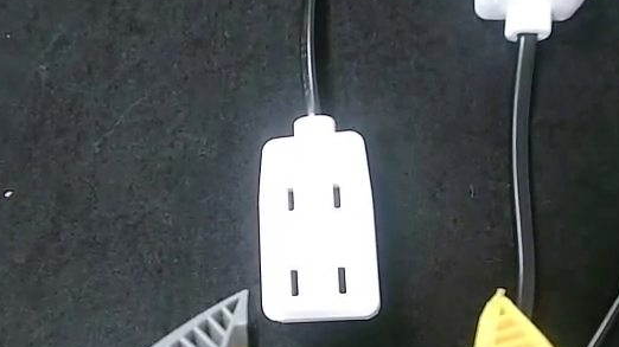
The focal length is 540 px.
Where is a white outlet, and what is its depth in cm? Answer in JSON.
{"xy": [319, 262], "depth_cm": 13.3}
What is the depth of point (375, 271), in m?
0.13
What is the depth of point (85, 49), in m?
0.17
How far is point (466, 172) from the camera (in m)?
0.15
